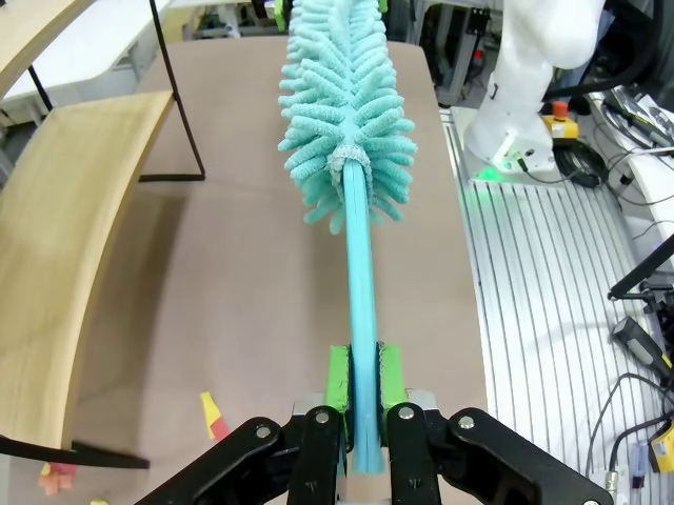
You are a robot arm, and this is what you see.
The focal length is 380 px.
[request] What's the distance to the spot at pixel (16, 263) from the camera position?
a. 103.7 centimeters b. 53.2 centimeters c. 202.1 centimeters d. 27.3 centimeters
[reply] d
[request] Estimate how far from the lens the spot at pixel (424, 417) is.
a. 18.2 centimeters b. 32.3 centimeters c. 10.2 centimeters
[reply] c
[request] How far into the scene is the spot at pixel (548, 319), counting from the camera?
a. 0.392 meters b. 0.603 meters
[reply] b
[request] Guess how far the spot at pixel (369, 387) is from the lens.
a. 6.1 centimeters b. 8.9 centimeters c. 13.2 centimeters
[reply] c
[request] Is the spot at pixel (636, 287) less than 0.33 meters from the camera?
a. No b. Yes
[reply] a
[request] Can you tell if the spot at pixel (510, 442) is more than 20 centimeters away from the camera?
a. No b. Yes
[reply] a
